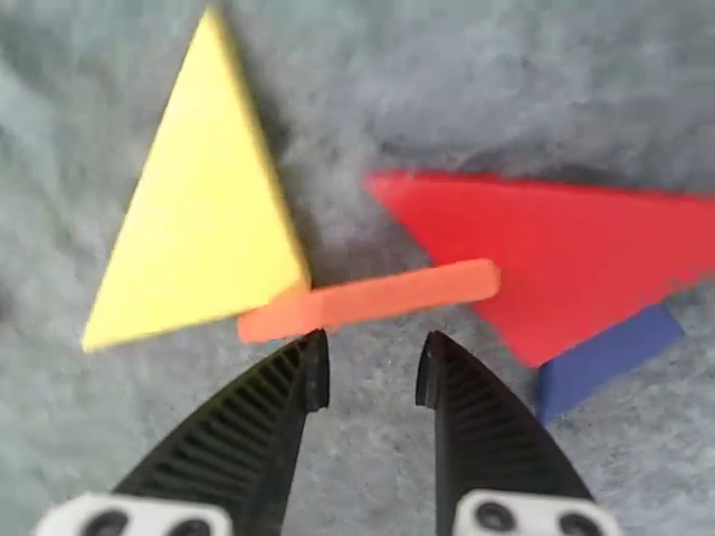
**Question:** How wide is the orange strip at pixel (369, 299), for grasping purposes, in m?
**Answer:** 0.01 m.

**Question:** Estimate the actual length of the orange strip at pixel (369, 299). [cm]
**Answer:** 7 cm.

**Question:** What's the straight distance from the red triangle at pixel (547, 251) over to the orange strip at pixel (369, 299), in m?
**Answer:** 0.05 m.

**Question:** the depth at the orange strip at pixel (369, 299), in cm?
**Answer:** 13 cm.

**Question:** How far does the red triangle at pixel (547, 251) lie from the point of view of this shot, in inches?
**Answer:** 5 in.

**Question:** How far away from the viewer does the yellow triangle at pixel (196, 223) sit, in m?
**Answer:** 0.13 m.

